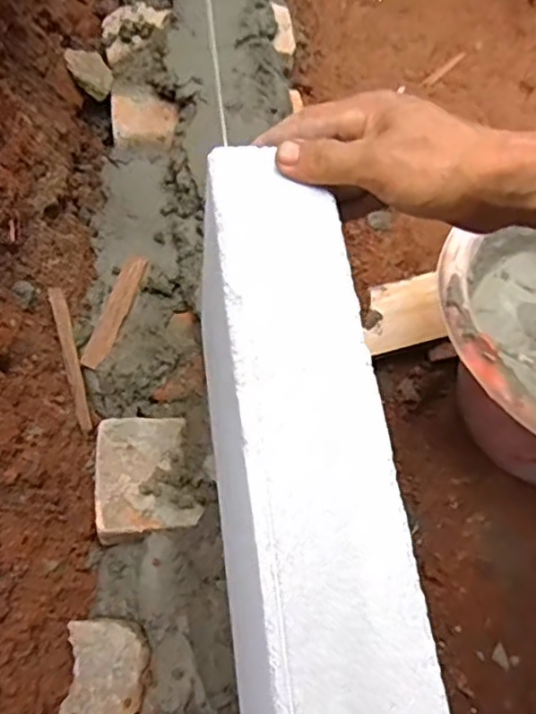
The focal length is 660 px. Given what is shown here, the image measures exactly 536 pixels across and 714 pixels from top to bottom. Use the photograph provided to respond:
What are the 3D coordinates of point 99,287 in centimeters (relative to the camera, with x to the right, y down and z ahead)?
(-16.1, -6.5, 63.6)

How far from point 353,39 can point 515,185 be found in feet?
2.301

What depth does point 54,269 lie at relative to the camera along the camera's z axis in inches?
24.19

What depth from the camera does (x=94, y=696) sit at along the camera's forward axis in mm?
469

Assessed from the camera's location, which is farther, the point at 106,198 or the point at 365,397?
the point at 106,198

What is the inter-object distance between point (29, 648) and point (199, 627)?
12.9 centimetres

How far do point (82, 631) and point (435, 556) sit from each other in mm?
319

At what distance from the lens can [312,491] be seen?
0.312 meters

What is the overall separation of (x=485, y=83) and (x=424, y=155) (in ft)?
2.131

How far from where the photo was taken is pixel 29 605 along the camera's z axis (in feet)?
1.602

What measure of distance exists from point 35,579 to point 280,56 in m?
0.676

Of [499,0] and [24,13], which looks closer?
[24,13]

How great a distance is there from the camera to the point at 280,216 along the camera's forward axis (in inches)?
15.52

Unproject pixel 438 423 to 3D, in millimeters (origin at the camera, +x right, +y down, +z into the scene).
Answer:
(177, 70, 685)

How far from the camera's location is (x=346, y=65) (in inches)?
37.36

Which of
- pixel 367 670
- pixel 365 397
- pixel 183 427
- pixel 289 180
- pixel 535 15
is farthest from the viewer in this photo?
pixel 535 15

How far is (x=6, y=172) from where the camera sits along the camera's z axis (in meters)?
0.575

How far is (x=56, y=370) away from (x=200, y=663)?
0.933ft

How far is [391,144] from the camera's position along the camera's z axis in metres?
0.371

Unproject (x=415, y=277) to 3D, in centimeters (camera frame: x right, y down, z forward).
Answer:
(15.9, -8.4, 73.0)

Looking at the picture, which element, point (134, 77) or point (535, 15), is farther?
point (535, 15)

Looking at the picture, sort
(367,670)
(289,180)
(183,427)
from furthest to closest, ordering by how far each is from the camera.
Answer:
(183,427) → (289,180) → (367,670)

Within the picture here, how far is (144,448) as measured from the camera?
22.08 inches
